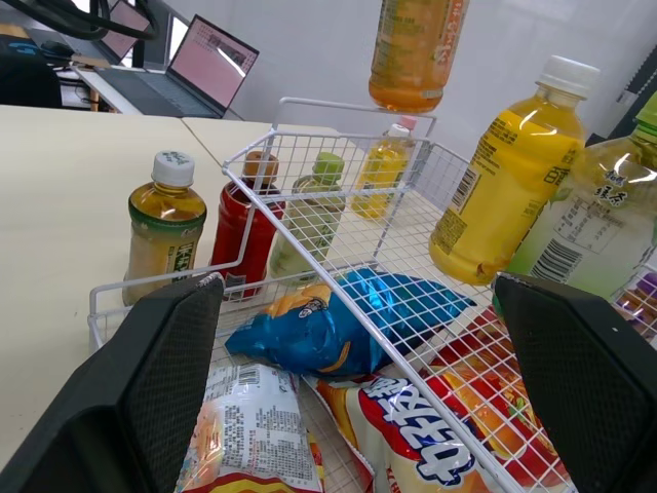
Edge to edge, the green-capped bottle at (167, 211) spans 0.054 m.
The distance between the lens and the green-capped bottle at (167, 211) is 0.305 m.
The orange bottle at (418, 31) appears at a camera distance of 0.266 m.
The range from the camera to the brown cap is 0.305 m.
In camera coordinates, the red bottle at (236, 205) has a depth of 0.354 m.
